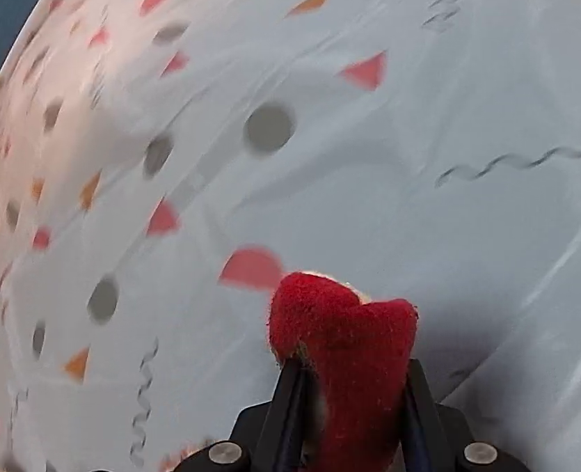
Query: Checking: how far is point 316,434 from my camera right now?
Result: About 0.095 m
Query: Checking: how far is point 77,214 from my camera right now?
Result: About 0.326 m
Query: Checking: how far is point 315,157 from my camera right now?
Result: About 0.212 m
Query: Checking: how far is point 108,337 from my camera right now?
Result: About 0.253 m
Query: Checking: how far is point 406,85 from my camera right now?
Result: About 0.199 m
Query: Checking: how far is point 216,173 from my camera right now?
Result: About 0.248 m
